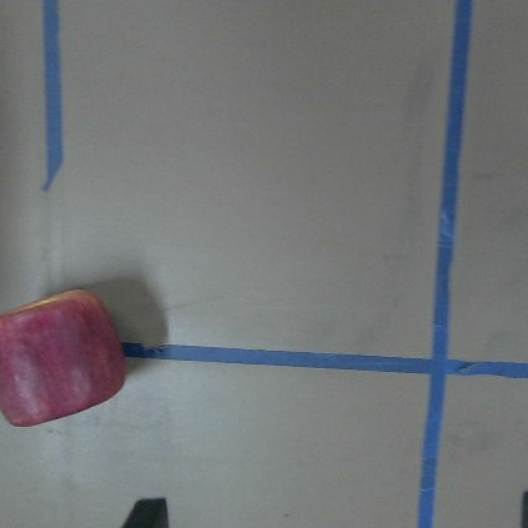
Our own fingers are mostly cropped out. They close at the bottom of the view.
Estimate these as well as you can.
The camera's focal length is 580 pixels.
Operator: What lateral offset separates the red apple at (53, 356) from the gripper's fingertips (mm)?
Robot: 147mm left
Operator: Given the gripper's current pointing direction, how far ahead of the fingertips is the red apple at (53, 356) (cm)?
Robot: 15.8cm
